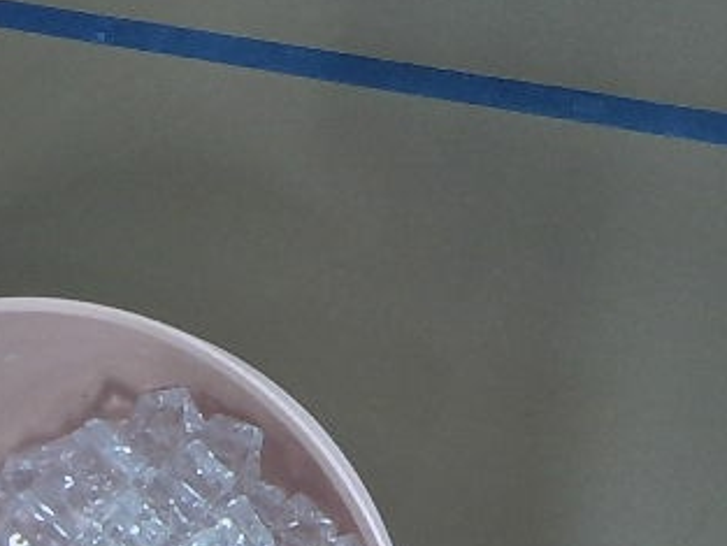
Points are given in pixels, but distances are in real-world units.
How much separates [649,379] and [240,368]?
13.7 centimetres

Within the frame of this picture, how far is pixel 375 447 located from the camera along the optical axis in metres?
0.36

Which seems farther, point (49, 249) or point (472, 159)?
point (49, 249)

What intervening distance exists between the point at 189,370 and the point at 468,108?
12.3 centimetres

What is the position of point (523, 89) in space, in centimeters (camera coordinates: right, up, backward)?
(5.2, 6.0, -34.5)

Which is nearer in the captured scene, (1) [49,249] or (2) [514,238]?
(2) [514,238]

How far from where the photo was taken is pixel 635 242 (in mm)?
340

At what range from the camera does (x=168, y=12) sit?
0.37 metres

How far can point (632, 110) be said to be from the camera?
33.9 cm

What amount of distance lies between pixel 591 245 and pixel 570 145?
0.108 feet

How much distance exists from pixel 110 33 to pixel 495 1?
0.439ft

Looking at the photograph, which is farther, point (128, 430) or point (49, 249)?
point (49, 249)

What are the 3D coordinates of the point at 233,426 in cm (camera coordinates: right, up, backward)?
(-4.0, -4.7, -33.8)

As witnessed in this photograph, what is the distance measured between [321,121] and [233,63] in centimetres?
3.7

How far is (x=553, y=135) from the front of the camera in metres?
0.34

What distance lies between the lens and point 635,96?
13.33 inches

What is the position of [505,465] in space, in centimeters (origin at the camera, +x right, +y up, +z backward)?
(4.6, -6.2, -34.9)

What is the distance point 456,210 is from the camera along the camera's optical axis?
13.79 inches

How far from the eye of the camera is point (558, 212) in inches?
13.54

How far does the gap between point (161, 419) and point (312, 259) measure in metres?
0.07

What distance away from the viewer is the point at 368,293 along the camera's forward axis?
35.6 centimetres
